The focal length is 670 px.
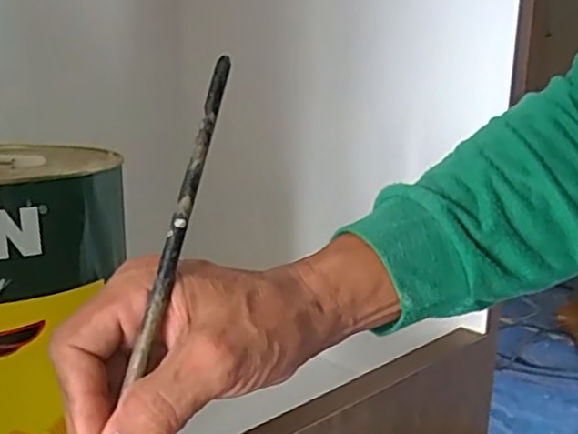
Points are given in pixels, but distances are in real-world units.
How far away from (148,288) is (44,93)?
35.3cm

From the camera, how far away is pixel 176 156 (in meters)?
0.669

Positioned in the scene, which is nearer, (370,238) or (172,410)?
(172,410)

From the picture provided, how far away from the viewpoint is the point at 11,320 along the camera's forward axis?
1.124 feet

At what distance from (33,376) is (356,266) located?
0.180 meters

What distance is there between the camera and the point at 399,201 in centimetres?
36.1

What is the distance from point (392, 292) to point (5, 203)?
0.197 meters

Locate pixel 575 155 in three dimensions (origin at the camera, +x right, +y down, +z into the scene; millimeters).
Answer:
(156, -33, 368)

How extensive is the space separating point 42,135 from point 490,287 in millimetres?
413

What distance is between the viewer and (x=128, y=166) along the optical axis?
64.8 cm

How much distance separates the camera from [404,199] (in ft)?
1.181

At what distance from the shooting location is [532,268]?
37.1cm

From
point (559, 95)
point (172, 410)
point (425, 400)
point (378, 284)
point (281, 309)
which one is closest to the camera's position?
point (172, 410)

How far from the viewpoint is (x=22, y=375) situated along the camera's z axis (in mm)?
351

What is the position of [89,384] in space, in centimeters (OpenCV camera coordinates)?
(-8.2, 6.9, 27.3)

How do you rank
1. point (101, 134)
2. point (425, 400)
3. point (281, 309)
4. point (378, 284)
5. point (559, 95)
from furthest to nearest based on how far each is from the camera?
point (101, 134) > point (425, 400) > point (559, 95) > point (378, 284) > point (281, 309)

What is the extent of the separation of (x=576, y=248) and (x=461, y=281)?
0.074 m

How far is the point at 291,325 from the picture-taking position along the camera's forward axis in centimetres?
29.8

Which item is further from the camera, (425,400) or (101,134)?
(101,134)

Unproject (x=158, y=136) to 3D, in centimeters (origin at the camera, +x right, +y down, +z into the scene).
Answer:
(-12.5, -7.6, 65.2)

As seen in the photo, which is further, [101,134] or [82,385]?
[101,134]

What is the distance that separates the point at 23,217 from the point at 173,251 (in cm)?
10.0

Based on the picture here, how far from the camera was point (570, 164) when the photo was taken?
14.47 inches
